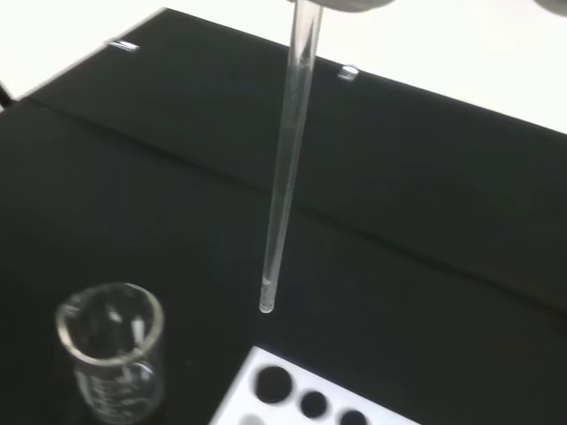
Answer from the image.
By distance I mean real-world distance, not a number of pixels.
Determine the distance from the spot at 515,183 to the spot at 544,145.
4.5 in.

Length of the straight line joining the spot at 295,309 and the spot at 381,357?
3.6 in.

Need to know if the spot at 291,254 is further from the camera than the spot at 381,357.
Yes.

